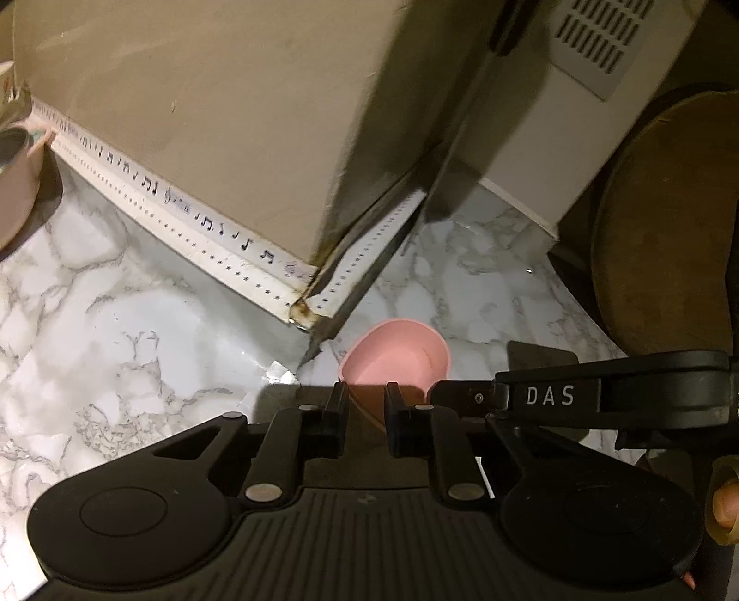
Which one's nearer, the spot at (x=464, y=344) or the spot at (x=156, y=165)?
The spot at (x=156, y=165).

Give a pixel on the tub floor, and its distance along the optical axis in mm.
No tub floor visible.

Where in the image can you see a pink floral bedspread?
Not in this picture.

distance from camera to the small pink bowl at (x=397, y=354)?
209 mm.

